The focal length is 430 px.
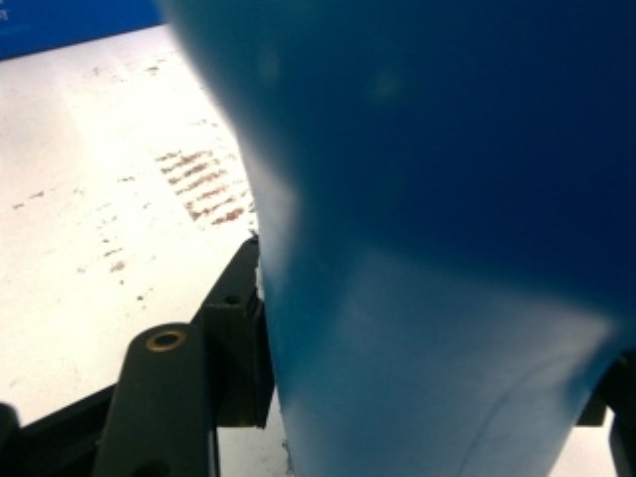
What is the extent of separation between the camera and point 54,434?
2.60 inches

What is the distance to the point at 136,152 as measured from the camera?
0.261 meters

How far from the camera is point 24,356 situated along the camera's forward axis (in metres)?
0.172

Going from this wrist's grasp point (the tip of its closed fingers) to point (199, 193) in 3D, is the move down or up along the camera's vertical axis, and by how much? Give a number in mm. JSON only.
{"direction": "up", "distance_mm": 30}

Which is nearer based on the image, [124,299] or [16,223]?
[124,299]

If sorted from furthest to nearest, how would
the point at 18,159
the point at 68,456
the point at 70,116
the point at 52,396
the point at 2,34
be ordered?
1. the point at 2,34
2. the point at 70,116
3. the point at 18,159
4. the point at 52,396
5. the point at 68,456

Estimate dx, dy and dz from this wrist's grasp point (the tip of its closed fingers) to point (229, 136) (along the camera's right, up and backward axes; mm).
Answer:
(-71, 69, -158)

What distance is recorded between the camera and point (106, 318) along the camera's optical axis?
18.2 centimetres

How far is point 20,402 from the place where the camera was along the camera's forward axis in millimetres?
159

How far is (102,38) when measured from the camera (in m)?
0.376

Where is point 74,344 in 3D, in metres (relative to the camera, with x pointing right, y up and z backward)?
(-0.094, -0.041, -0.174)

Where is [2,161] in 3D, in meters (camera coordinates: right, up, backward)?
(-0.178, 0.044, -0.258)

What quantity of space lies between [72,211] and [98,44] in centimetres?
21.0

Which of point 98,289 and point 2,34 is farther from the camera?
point 2,34

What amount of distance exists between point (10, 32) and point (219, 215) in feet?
0.851

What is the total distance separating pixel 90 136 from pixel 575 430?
0.293 meters

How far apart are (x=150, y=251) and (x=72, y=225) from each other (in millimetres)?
46

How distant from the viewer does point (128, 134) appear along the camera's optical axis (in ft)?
0.899

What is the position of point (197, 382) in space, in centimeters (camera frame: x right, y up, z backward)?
(-1.7, -2.1, -6.3)

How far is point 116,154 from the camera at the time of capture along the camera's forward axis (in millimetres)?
260

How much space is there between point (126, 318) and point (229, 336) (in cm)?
12.0

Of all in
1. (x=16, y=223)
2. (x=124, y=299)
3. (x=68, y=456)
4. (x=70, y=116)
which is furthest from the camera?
(x=70, y=116)

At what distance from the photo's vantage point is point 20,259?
8.11 inches

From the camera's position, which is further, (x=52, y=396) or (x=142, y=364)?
(x=52, y=396)

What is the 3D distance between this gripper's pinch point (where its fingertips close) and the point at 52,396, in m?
0.131

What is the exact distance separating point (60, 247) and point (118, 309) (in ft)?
0.169

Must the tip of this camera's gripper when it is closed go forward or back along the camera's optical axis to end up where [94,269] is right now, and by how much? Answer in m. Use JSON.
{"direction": "forward", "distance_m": 0.089}
